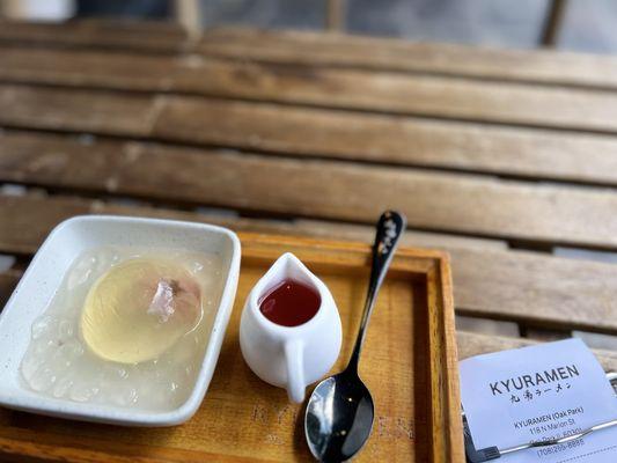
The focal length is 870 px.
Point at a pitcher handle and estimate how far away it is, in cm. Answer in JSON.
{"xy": [295, 370], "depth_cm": 41.1}
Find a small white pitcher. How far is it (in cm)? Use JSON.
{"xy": [289, 342], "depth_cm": 41.7}
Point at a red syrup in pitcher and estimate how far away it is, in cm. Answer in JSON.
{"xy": [291, 303], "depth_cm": 44.9}
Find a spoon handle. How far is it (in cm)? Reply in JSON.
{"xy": [379, 270], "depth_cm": 49.9}
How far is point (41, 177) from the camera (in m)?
0.632
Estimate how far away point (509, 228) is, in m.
0.583
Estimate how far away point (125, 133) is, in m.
0.669
